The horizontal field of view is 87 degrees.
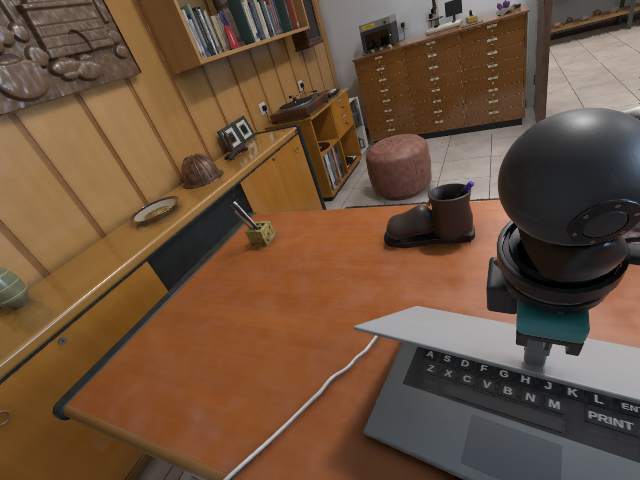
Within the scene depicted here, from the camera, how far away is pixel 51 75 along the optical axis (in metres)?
1.38

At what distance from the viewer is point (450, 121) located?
323.4 centimetres

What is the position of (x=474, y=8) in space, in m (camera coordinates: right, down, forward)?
(1.416, -2.122, 3.069)

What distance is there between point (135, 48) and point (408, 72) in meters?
2.33

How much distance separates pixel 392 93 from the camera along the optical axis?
3.29 m

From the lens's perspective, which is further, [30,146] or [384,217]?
[30,146]

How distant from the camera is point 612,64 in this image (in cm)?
367.1

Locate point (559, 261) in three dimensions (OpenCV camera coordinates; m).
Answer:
(0.131, 0.012, 0.184)

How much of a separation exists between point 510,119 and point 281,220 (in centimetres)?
283.5

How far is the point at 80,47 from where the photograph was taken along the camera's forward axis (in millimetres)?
1467

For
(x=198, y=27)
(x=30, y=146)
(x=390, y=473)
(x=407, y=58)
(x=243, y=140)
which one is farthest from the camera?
(x=407, y=58)

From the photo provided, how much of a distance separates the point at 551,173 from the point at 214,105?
93.82 inches

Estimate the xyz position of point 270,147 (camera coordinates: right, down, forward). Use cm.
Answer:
(-31.0, -57.9, 209.5)

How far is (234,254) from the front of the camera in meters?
1.05

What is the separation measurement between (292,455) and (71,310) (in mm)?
1008

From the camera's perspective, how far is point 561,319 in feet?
0.71

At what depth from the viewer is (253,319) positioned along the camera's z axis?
0.77 meters

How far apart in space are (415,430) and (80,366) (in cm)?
118.6

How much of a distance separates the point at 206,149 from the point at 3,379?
1566 millimetres

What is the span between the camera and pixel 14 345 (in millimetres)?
1006

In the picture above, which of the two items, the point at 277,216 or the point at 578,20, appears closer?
the point at 277,216

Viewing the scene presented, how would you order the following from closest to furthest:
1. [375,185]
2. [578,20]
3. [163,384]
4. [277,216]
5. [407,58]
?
1. [163,384]
2. [277,216]
3. [375,185]
4. [407,58]
5. [578,20]

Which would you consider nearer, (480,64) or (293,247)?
(293,247)
